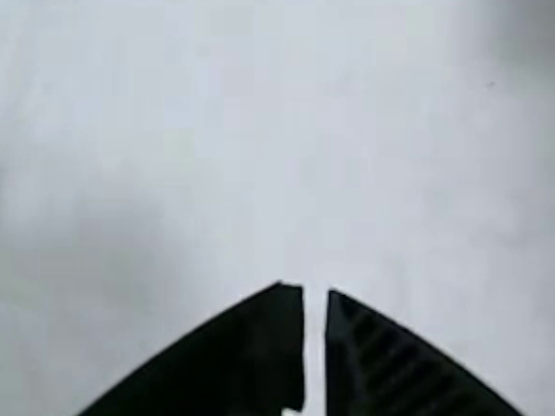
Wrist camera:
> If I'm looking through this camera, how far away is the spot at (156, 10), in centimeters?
19.4 centimeters.
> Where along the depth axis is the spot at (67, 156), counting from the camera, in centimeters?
18.5 centimeters.
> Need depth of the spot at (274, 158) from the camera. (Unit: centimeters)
18.4 centimeters.
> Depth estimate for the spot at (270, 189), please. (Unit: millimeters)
182 millimeters.
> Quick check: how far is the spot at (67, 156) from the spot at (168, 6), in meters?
0.041 meters.
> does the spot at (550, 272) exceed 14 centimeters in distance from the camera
Yes.
